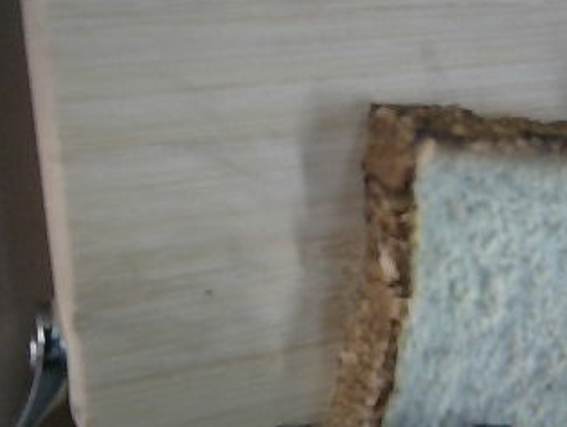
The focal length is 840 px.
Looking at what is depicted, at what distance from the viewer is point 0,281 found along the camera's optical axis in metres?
0.142

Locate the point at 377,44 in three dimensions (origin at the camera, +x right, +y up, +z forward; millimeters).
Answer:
(15, 28, 136)

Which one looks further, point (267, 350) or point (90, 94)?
point (267, 350)

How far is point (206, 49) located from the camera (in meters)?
0.127

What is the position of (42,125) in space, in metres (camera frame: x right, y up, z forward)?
(-0.035, 0.013, 0.125)

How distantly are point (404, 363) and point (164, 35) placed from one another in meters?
0.064

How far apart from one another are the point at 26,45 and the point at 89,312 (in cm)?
4.2

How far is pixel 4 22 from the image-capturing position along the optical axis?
0.129m

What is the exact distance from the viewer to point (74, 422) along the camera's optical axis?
155mm

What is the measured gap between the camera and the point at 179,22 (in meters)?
0.125

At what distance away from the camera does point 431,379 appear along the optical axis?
0.139m

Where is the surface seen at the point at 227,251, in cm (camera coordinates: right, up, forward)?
(-0.9, -0.6, 13.9)

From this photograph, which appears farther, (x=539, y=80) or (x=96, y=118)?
(x=539, y=80)

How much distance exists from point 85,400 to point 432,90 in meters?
0.077

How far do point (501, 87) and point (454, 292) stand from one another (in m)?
0.038

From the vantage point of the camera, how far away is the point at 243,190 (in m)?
0.136

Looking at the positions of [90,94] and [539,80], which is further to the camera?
[539,80]

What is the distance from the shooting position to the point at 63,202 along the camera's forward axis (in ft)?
0.420

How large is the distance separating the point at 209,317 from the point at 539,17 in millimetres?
77

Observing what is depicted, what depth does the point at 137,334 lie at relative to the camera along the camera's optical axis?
0.454 ft
